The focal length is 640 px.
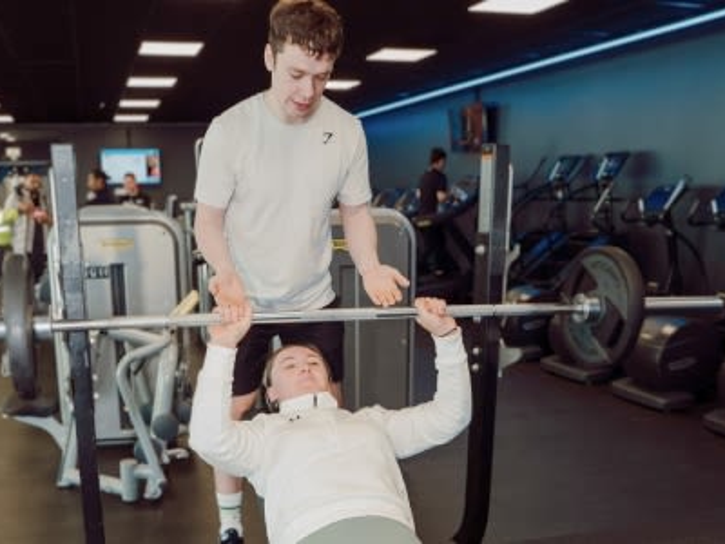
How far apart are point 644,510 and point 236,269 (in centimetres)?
182

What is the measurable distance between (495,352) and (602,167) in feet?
13.3

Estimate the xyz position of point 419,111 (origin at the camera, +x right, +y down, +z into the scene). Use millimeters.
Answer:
(803, -2299, 9325)

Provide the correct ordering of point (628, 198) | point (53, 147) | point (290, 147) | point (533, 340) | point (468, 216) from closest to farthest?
point (53, 147) → point (290, 147) → point (533, 340) → point (628, 198) → point (468, 216)

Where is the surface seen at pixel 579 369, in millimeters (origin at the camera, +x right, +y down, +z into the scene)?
(1330, 601, 4125)

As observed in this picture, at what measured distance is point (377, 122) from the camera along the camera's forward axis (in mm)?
10746

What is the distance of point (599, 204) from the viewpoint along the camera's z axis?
5063 mm

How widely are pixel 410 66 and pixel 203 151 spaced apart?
5420 mm

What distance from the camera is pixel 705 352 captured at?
364 cm

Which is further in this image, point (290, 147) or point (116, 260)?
point (116, 260)

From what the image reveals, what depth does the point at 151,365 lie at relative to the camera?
2.69m

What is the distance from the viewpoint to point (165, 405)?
7.12 feet

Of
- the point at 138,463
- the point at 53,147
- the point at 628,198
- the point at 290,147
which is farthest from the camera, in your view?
the point at 628,198

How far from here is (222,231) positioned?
5.05 feet

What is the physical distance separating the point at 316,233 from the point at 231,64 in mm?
5097

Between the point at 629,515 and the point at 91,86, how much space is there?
6.77m

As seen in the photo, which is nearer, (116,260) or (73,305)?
(73,305)

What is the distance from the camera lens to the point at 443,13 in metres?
4.50

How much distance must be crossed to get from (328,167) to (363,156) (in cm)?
12

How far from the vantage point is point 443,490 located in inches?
103

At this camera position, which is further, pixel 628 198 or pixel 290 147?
pixel 628 198

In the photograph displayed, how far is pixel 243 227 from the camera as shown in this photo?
1.57 m

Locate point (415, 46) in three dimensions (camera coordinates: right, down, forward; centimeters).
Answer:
(45, -193, 557)
